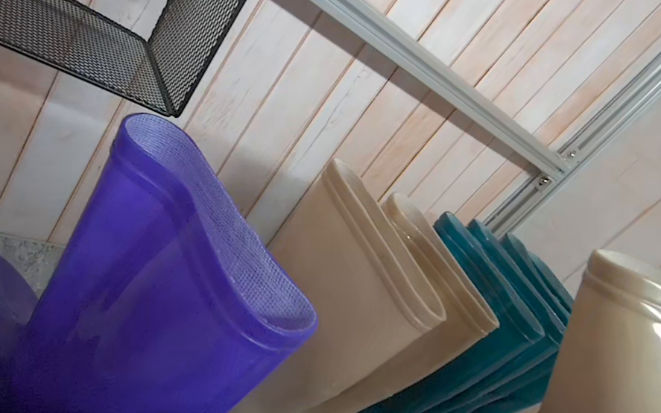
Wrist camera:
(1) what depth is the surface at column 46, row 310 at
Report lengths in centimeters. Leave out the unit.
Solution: 30.0
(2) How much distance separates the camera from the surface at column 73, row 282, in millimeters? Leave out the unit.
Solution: 289
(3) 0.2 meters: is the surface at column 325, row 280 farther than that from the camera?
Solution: yes
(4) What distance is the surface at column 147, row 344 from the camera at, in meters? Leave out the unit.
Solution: 0.261
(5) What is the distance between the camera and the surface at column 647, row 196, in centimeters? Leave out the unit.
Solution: 81.0
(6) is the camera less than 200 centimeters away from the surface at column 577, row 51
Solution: yes
